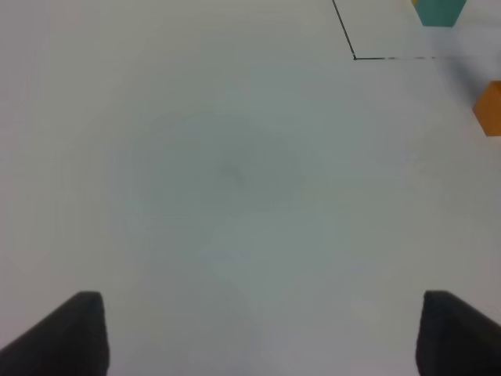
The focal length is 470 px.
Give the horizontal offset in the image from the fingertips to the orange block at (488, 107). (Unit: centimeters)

right: 23.3 centimeters

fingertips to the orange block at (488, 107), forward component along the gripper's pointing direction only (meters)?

0.372 meters

